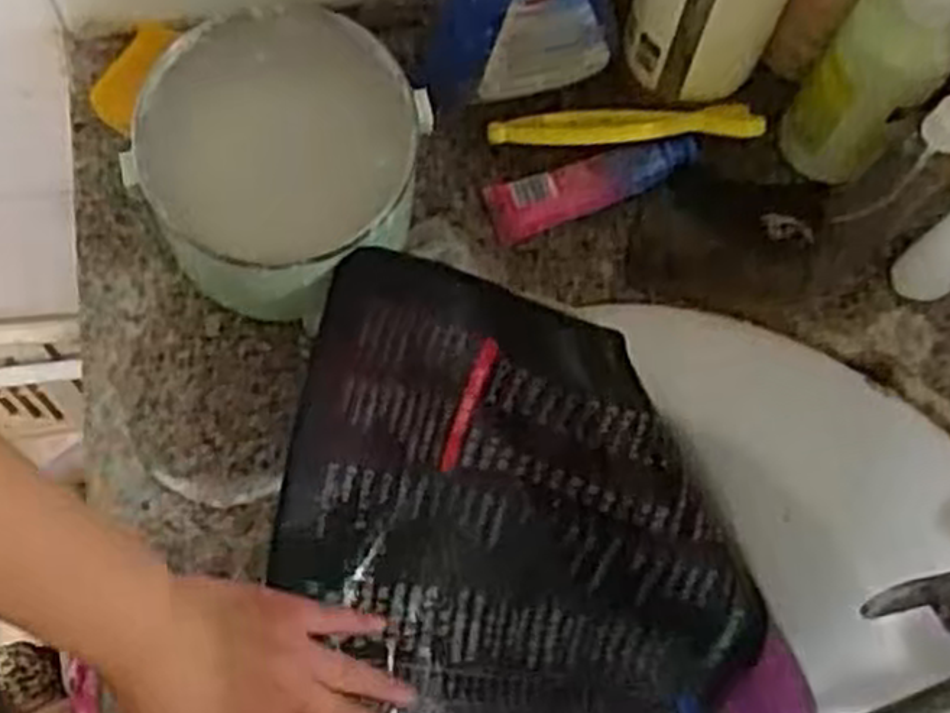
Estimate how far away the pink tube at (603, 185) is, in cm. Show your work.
Endpoints: (487, 214), (697, 151)
Physical span ≈ 12.4 cm
Span in pixels = √((697 − 487)² + (214 − 151)²) = 219 px
Focal length ≈ 1120 px
Distance from the camera = focal length × physical span ÷ span in pixels = 1120 × 12.4 ÷ 219 = 63.4 cm
